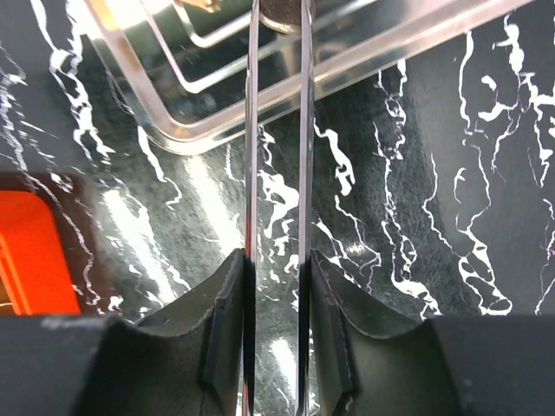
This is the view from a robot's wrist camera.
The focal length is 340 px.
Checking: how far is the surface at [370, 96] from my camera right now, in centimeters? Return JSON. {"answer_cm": 23.7}
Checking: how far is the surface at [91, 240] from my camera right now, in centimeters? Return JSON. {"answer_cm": 31.3}
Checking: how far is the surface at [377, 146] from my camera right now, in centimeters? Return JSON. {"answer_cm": 25.0}
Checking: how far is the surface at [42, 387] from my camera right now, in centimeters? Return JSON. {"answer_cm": 3.0}
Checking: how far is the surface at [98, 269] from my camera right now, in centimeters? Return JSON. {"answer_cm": 32.6}
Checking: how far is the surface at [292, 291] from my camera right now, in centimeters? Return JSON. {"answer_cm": 31.0}
